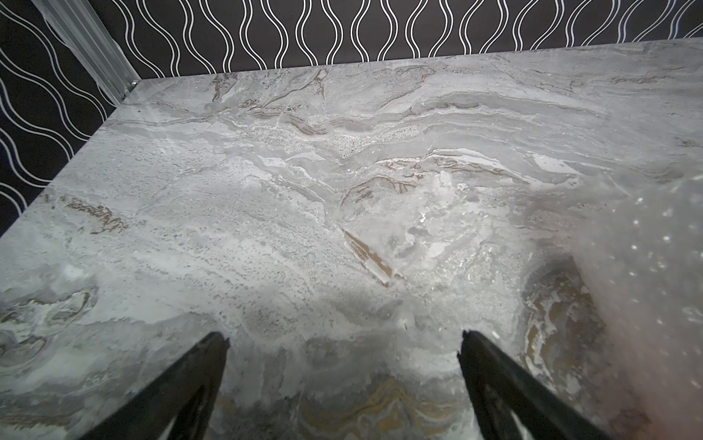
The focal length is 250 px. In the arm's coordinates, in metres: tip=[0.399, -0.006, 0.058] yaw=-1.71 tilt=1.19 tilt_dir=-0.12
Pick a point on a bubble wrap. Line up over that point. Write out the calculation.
Bubble wrap: pixel (638, 248)
Going straight down, the gripper lands at: (349, 374)
Gap right in the image ~ 0.200 m
Gap up in the image ~ 0.067 m
Image right, in the arm's axes = (cos(yaw), sin(yaw)) = (cos(-1.71), sin(-1.71)) = (-0.139, -0.990)
Image up, in the arm's axes = (-sin(yaw), cos(yaw)) = (0.990, -0.139)
Move = gap right * image right + gap up * image up = 0.200 * (-0.139, -0.990) + 0.067 * (0.990, -0.139) = (0.039, -0.207) m
New position = tip + move = (0.399, -0.006) + (0.039, -0.207) = (0.438, -0.213) m
Distance to move = sqrt(0.039**2 + (-0.207)**2) = 0.211 m
Lined up to begin with (within 0.02 m)? 0.211 >= 0.02, so no
